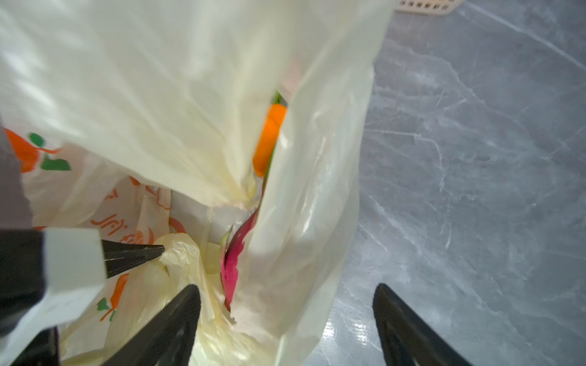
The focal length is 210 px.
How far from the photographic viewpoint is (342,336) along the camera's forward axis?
0.750ft

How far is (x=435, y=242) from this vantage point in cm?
23.6

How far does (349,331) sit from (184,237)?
206mm

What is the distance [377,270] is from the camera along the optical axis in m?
0.237

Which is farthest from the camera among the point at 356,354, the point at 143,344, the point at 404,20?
the point at 404,20

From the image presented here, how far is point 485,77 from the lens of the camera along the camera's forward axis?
26.3 cm

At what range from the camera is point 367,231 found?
0.245 metres

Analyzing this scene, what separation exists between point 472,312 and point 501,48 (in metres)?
0.308

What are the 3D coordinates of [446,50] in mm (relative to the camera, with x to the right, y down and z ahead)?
(215, -159, 274)

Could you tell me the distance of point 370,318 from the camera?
22.9 cm

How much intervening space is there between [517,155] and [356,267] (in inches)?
8.99

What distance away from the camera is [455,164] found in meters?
0.248

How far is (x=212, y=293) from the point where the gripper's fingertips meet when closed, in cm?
13.0

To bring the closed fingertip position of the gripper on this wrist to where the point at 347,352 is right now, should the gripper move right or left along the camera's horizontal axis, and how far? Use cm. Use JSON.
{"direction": "right", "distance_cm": 6.9}

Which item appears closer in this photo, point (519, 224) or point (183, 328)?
point (183, 328)

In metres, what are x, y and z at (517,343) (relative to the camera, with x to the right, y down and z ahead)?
(0.240, 0.162, 0.213)

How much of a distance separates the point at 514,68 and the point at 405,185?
0.202m

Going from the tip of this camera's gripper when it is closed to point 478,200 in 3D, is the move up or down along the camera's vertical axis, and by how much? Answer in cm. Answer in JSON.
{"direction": "up", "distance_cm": 2.5}

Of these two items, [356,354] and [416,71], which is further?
[416,71]

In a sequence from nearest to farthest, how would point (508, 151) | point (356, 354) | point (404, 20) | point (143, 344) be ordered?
point (143, 344) → point (356, 354) → point (508, 151) → point (404, 20)

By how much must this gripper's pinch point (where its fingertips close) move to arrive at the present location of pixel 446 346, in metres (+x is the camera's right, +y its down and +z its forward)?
(0.048, -0.004, -0.034)

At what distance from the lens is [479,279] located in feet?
0.742

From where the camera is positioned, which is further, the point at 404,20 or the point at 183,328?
the point at 404,20

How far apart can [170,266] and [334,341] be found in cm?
19.3

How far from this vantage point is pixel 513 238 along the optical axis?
0.754 feet

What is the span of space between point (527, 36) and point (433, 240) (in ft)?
0.923

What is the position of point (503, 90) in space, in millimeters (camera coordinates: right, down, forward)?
(274, -102, 258)
